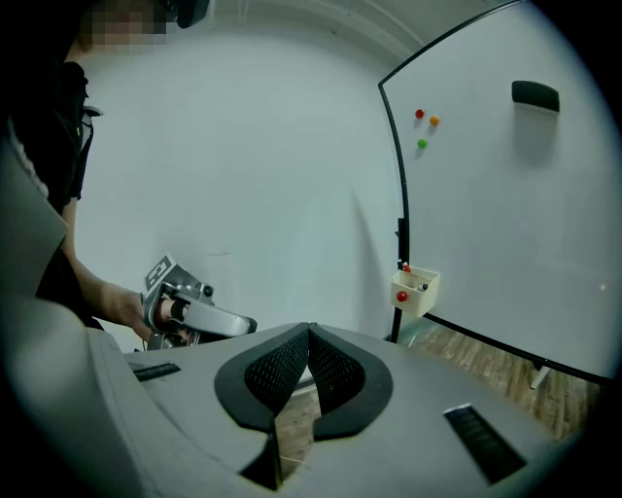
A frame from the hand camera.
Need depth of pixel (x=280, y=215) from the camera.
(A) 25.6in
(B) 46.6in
A
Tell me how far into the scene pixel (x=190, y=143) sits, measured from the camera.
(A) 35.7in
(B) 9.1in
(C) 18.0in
C
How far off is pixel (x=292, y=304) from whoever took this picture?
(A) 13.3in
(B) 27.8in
B
